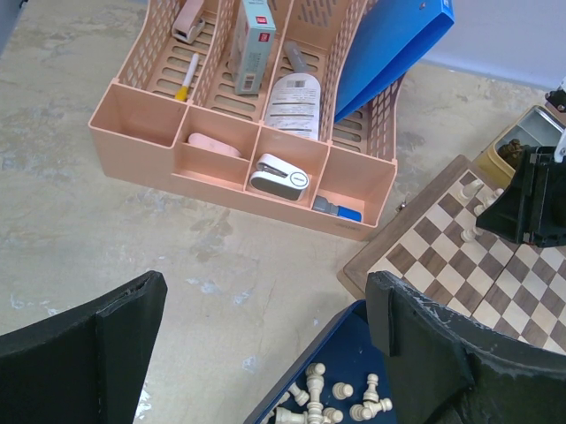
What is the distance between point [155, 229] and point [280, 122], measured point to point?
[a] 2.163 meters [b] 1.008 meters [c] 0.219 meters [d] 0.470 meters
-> c
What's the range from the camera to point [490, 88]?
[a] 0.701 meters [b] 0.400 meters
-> a
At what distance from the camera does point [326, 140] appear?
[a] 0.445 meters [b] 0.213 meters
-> a
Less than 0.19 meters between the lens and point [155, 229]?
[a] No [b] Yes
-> a
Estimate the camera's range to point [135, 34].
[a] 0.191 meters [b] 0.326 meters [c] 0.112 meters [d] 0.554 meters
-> d
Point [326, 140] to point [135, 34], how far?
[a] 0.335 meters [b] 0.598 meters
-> a
